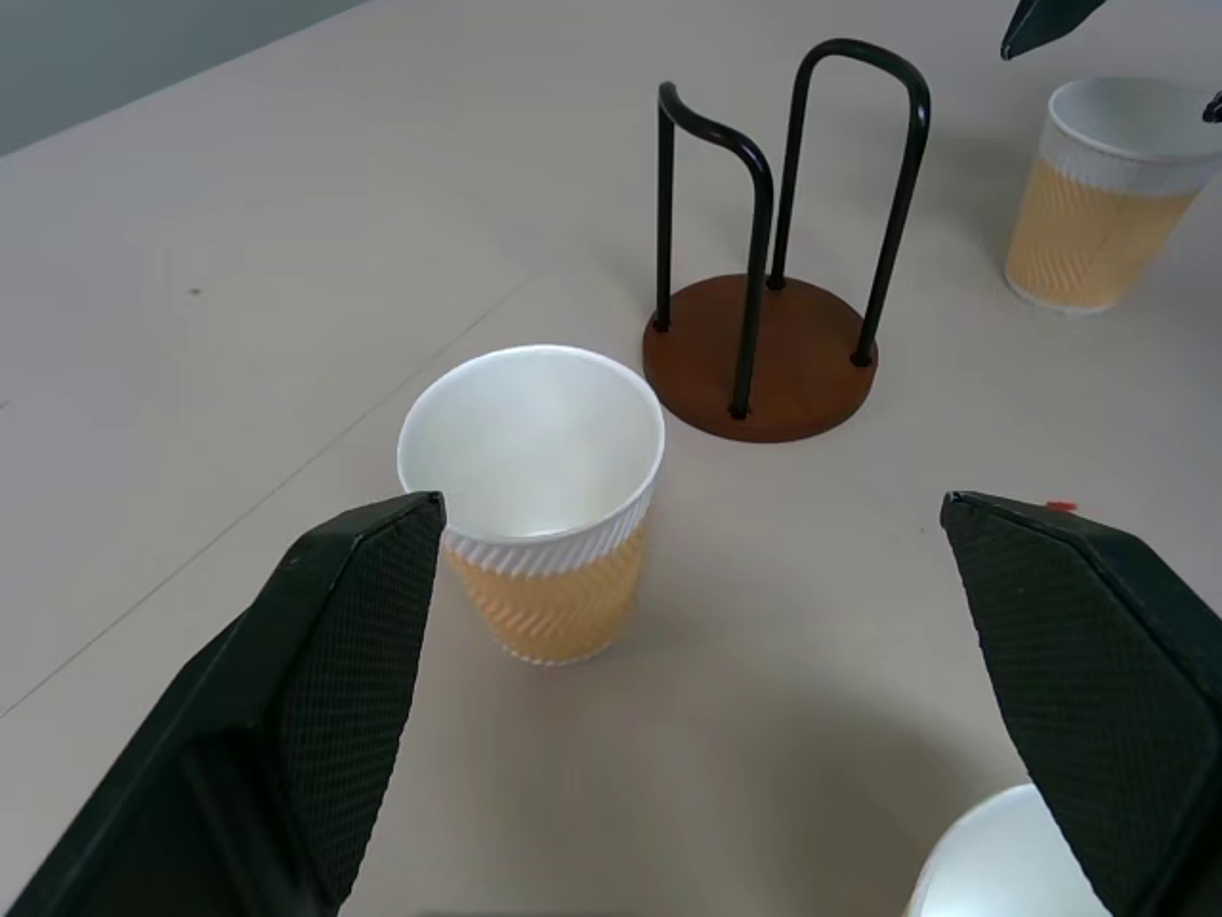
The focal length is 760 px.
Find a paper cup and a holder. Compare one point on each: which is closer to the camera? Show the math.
Paper cup: pixel (541, 438), depth: about 23.9 cm
Holder: pixel (808, 383), depth: about 32.4 cm
Comparison: 23.9 < 32.4
Closer: paper cup
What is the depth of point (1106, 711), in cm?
6.9
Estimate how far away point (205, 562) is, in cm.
29.3
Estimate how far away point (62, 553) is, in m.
0.30
